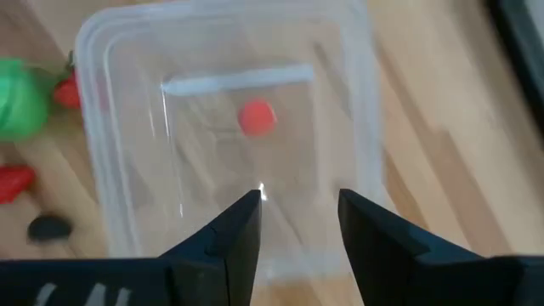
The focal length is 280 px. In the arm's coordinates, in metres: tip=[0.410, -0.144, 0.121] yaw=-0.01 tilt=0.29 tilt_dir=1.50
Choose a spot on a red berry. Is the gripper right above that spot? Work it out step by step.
Red berry: pixel (256, 115)
Where the gripper would land: (286, 167)
Error right in the image: about -0.024 m
Error up in the image: about 0.043 m
Image right, in the arm's axes = (cos(yaw), sin(yaw)) = (cos(-0.01), sin(-0.01)) = (1.000, -0.010)
Image up, in the arm's axes = (-sin(yaw), cos(yaw)) = (0.010, 1.000)
Move = error right * image right + error up * image up = -0.024 * (1.000, -0.010) + 0.043 * (0.010, 1.000) = (-0.024, 0.043) m
New position = tip + move = (0.410, -0.144) + (-0.024, 0.043) = (0.386, -0.101) m
Distance to move = sqrt((-0.024)^2 + 0.043^2) = 0.049 m
Lined up (within 0.02 m)? 0.049 >= 0.02, so no
